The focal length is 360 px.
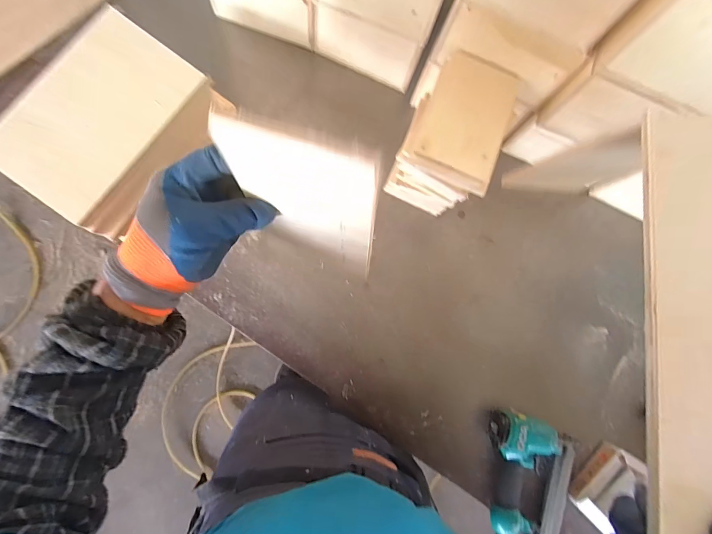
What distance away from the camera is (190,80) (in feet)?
1.13

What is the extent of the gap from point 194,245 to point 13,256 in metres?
1.60

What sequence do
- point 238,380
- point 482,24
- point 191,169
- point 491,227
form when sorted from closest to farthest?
point 191,169, point 482,24, point 491,227, point 238,380

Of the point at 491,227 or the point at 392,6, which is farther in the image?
the point at 491,227

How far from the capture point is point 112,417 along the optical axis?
12.01 inches

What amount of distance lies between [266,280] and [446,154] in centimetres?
36.9

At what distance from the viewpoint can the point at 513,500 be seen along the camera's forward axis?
0.60 meters

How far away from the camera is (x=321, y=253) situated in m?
0.35

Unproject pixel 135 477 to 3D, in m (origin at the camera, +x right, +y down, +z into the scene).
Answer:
(-0.761, 0.726, 1.230)

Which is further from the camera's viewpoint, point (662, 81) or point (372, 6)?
point (372, 6)

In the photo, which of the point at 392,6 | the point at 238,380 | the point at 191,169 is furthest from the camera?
the point at 238,380

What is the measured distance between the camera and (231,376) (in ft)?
4.35

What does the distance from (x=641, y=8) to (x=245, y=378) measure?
139.4cm

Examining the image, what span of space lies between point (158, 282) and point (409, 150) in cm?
40.0

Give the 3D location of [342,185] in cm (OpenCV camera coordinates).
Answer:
(-1.2, -7.2, 31.2)

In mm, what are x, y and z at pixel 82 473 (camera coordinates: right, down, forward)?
(-217, 164, 283)

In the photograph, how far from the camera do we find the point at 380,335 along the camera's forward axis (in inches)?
25.39

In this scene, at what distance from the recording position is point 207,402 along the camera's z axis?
4.273 ft

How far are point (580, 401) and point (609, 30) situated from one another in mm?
600

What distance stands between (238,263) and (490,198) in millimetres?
498

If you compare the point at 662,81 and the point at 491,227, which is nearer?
the point at 662,81

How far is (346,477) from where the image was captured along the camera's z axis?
1.213ft

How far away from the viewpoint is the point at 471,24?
51.9cm
